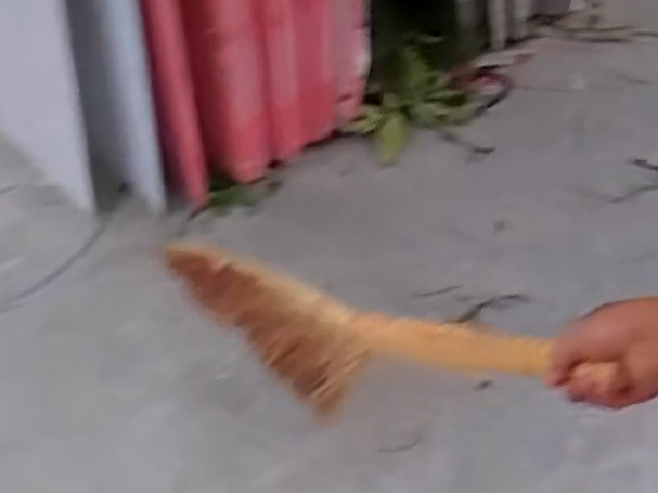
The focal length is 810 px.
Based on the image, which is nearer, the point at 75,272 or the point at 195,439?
the point at 195,439

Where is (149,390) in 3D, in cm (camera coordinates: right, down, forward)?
(-34.9, 28.0, 156.3)

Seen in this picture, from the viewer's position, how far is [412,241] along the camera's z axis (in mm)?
1890

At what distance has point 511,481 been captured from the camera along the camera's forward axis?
150.9 centimetres

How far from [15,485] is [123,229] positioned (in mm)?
588

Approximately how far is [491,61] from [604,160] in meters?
0.406

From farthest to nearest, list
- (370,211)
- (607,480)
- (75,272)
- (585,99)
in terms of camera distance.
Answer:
1. (585,99)
2. (370,211)
3. (75,272)
4. (607,480)

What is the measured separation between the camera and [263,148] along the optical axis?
1.847 metres

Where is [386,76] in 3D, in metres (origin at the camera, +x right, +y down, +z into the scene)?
(0.141, -0.418, 2.014)

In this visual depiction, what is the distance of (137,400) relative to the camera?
1.552m

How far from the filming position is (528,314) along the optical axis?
172.5cm

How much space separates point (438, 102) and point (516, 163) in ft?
0.834

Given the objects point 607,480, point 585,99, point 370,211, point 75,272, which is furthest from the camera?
point 585,99

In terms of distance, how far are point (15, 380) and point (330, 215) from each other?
30.33 inches

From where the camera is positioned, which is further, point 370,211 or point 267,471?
point 370,211

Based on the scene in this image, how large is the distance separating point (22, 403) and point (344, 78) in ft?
3.191

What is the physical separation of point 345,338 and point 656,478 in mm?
720

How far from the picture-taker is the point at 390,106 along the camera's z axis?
1983 mm

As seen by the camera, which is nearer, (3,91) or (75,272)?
(75,272)

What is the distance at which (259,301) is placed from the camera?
1.212 metres

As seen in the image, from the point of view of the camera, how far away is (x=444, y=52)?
6.761 ft

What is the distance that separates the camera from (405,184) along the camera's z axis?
6.279 feet

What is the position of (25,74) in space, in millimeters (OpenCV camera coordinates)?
(-705, -400, 1896)
